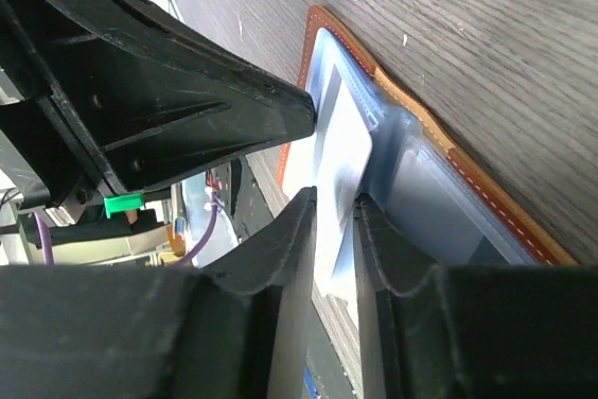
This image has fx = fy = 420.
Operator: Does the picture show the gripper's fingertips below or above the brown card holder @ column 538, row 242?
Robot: above
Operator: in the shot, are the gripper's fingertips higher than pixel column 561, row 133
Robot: no
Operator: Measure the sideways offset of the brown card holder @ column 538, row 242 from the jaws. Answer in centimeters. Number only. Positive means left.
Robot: -4.7
